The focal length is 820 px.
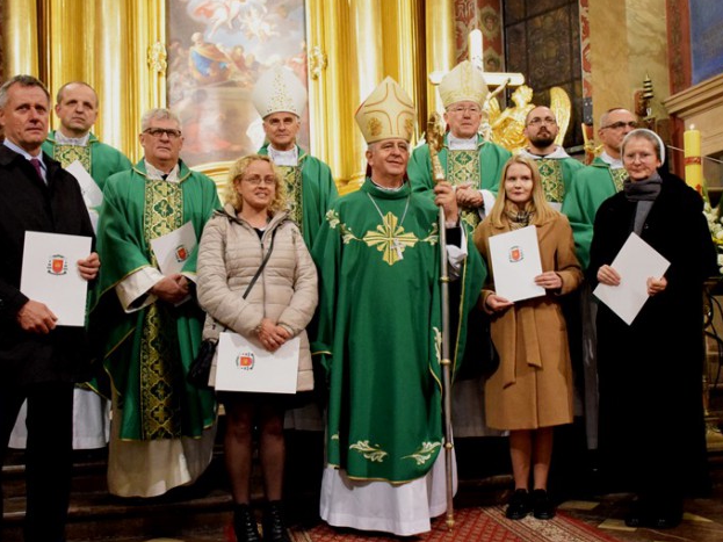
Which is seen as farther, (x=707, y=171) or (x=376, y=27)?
(x=376, y=27)

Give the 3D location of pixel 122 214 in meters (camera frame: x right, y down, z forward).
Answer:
(-1.05, -0.25, 3.64)

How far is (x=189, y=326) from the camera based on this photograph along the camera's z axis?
3.57 meters

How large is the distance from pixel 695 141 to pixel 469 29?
714 cm

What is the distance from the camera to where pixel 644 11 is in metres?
8.80

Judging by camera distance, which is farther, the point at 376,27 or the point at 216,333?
the point at 376,27

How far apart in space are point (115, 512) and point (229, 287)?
1194 millimetres

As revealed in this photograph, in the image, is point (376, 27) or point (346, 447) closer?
point (346, 447)

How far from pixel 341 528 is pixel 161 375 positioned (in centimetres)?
103

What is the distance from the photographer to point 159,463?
11.9 feet

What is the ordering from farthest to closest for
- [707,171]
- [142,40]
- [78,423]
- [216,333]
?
[142,40], [707,171], [78,423], [216,333]

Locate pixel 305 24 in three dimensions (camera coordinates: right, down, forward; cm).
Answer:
(-72, -320, 1072)

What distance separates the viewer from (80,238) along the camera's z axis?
289 cm

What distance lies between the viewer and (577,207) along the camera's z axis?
4216 millimetres

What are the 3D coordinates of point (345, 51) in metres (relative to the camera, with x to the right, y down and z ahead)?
(-0.21, -2.86, 10.72)

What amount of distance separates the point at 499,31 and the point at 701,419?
8.71 metres

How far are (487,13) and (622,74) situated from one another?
3074 millimetres

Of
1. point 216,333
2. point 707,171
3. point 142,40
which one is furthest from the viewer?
point 142,40

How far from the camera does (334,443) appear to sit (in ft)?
11.5

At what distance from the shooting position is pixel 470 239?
3.83 metres

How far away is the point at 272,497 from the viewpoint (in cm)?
333

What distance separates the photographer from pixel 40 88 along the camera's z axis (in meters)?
2.89

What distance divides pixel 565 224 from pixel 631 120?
32.6 inches
